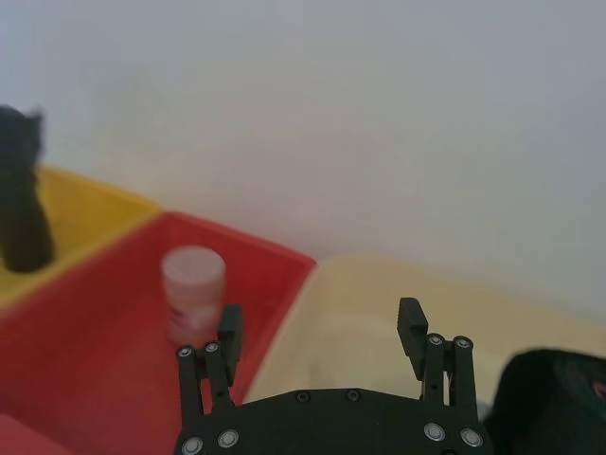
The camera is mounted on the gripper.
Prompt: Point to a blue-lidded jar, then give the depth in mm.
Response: not visible

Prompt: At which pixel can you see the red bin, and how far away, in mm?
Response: (104, 379), 263mm

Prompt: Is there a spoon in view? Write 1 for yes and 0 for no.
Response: 0

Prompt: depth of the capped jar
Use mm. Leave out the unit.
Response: 257

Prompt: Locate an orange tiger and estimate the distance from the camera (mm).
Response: not in the image

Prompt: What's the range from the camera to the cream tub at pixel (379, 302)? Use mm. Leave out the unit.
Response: 324

